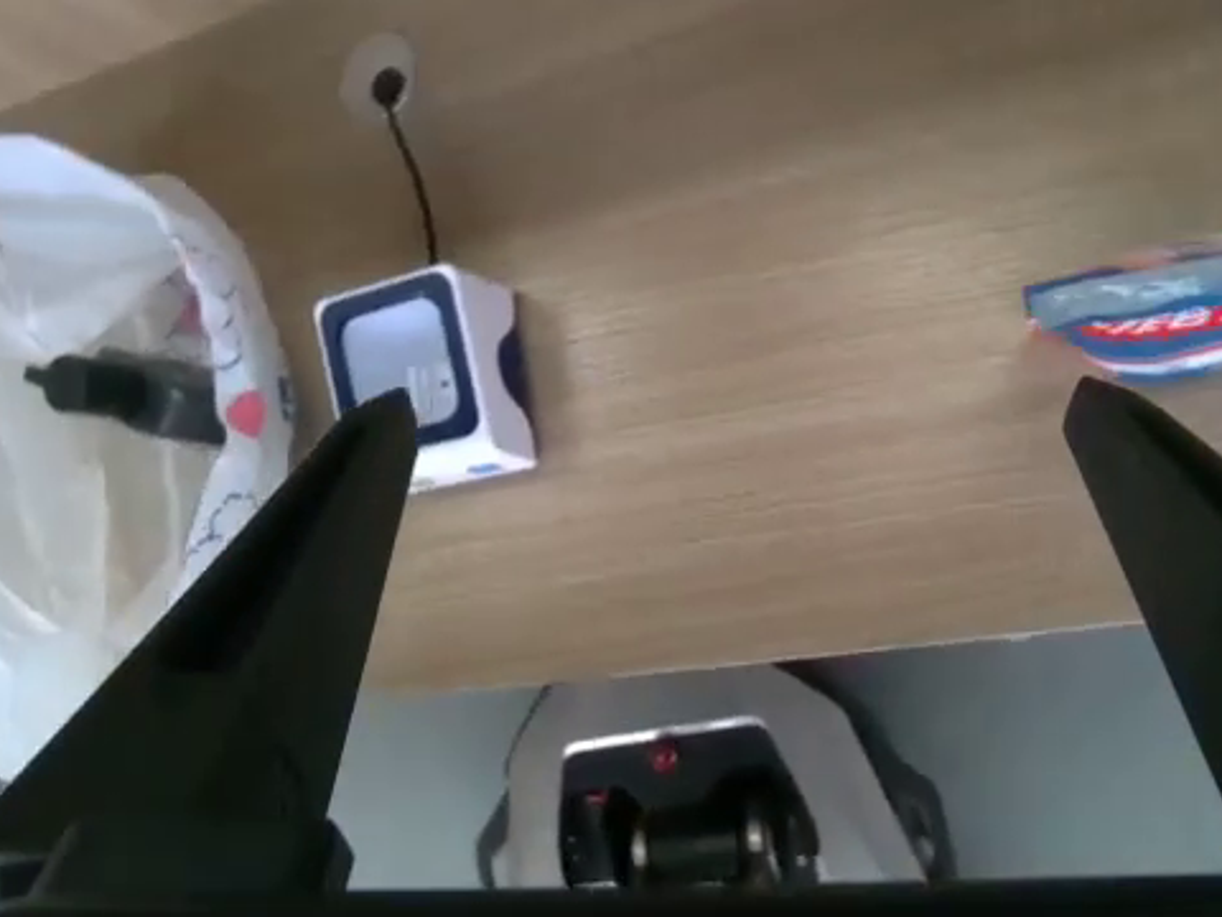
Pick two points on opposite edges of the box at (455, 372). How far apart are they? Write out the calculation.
Real size ≈ 10.9 cm
Edges: (333, 397), (523, 359)
Apparent size = √((523 - 333)² + (397 - 359)²) = 194 px
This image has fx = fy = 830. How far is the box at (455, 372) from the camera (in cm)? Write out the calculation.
Distance from the camera = focal length · real size / apparent size = 830 · 10.9 / 194 = 46.6 cm
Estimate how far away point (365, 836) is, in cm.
141.3
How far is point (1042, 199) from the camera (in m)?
0.433
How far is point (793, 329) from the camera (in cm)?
46.2
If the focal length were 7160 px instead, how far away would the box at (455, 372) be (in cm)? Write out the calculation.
Distance from the camera = focal length · real size / apparent size = 7160 · 10.9 / 194 = 402.3 cm
